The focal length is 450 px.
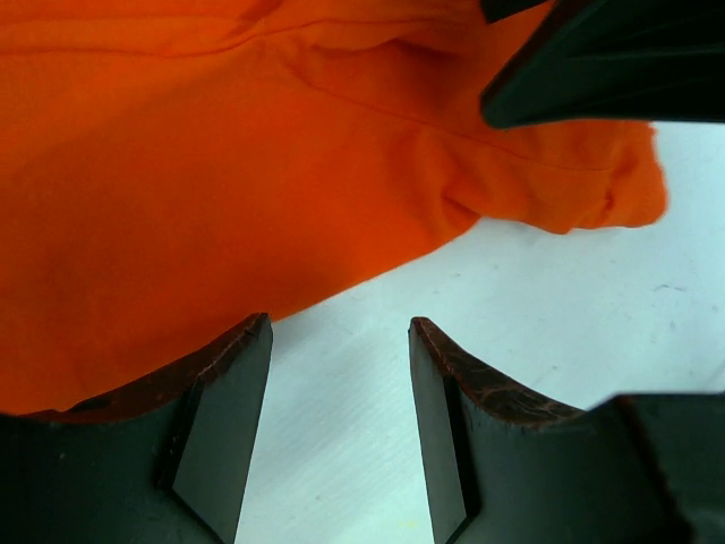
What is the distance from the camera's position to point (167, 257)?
153mm

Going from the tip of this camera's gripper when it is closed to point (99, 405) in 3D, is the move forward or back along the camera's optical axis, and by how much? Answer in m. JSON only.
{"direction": "back", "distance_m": 0.074}

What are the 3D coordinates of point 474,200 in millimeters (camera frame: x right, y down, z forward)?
(50, -32, 186)

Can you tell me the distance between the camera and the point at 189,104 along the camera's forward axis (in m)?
0.146

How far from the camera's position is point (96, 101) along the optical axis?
0.442 feet

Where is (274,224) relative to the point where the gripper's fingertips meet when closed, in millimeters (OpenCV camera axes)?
(-24, -36, 18)

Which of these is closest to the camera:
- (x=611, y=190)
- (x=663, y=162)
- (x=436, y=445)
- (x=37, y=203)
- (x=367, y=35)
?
(x=436, y=445)

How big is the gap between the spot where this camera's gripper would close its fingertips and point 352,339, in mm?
49

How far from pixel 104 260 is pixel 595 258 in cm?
24.9

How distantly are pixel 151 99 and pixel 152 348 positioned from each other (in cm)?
8.4

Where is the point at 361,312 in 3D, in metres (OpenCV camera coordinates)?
(0.004, 0.016, 0.196)

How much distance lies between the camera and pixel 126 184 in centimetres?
14.3

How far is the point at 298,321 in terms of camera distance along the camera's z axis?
18.3 cm

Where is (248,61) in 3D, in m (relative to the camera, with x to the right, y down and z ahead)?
(-0.036, -0.073, 0.150)

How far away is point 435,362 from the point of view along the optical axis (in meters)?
0.101

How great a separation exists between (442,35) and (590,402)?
0.793 feet

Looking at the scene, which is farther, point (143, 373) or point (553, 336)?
point (553, 336)

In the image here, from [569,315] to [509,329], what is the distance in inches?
1.83

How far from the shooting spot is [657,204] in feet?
0.727

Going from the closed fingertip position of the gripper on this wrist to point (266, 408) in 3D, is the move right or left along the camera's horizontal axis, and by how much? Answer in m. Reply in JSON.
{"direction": "left", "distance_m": 0.031}

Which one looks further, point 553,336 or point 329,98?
point 553,336

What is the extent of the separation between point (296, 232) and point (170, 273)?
0.048 metres

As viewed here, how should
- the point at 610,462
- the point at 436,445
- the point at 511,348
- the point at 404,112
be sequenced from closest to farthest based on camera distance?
the point at 610,462, the point at 436,445, the point at 404,112, the point at 511,348

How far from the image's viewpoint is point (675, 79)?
0.120 metres

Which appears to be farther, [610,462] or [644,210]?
[644,210]

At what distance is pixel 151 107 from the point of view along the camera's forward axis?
14.1cm

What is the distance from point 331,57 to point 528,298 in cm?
15.9
